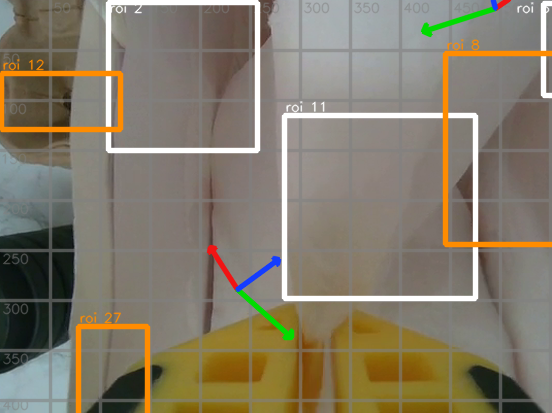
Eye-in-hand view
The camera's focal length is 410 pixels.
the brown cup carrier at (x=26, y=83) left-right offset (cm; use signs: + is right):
-21.1
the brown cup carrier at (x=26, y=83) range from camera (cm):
29.0
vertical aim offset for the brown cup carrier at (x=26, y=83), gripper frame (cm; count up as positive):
0.7
